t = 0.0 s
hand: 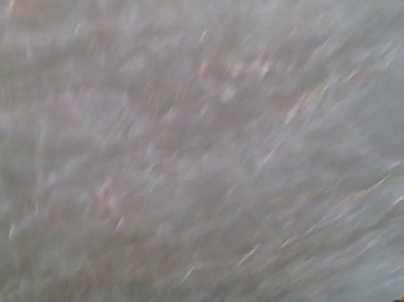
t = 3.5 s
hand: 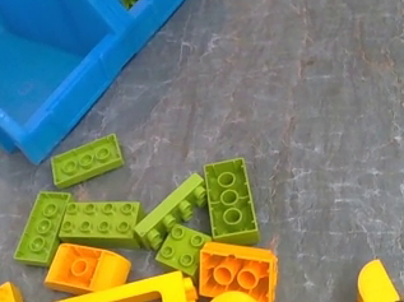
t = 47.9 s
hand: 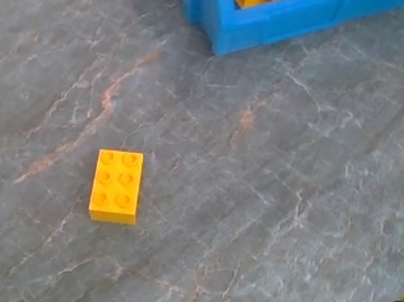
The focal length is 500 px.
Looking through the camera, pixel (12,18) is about 44.1 centimeters away.
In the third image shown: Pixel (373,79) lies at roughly 44.3 centimeters from the camera.
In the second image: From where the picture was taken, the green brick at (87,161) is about 44.4 centimeters away.
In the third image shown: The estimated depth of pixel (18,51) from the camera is 42.2 centimeters.
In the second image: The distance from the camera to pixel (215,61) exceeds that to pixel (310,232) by 12.4 centimeters.
